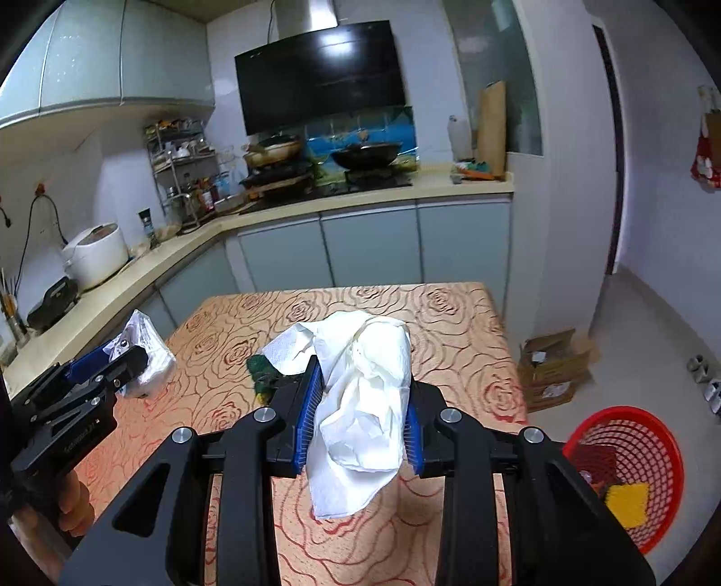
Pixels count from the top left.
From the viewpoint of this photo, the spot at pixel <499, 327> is 384 mm away.
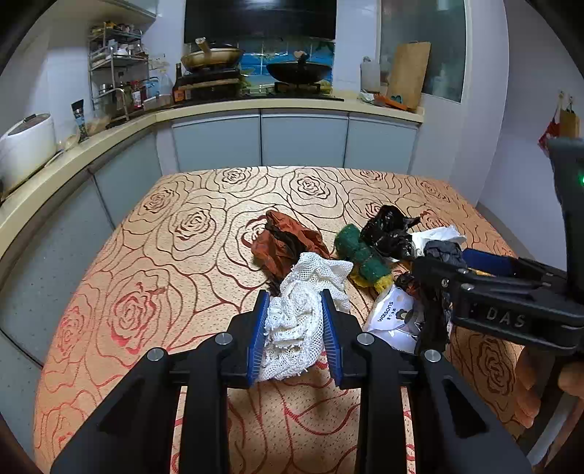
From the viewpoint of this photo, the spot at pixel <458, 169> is 728 mm away.
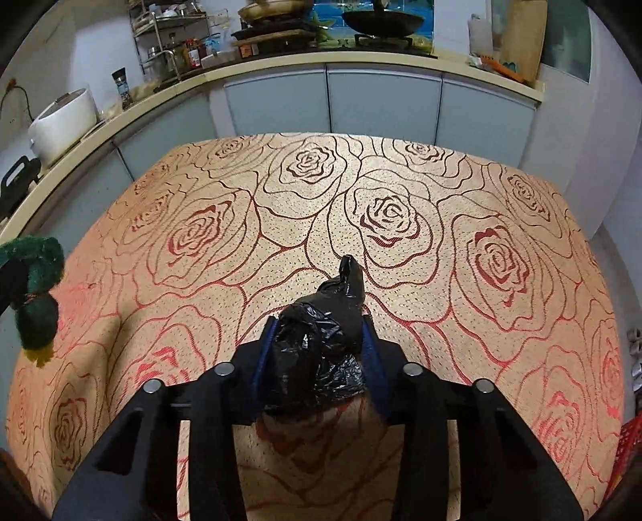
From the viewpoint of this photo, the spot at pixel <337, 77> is 602 mm away.
